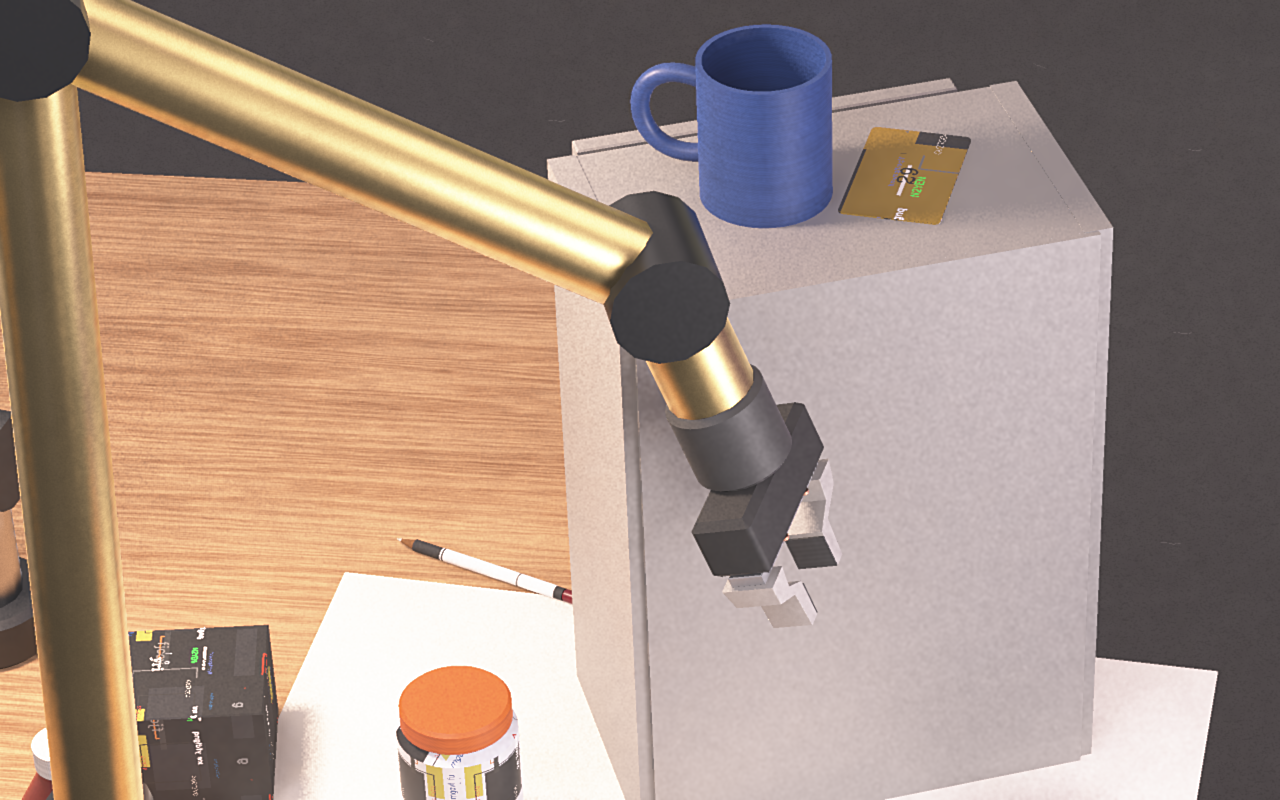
(1) Need the closer of the card seen at column 905, row 175 and the point at column 1259, row 409 to the camera.
Solution: card seen at column 905, row 175
(2) How far from the camera would you say the mug seen at column 753, row 124 is (m)? Just the number.
Solution: 2.01
(3) Please compute the straight-line distance between the point at column 281, row 256 and the mug seen at column 753, row 124. Report lengths in m. Just the number.
Solution: 0.74
(4) Let me know the depth of the pen seen at column 489, row 569. Report lengths in m. Just the number.
Solution: 2.38
(5) How far from the camera would you say the box seen at column 206, row 712 is (m)? Just the number.
Solution: 2.19
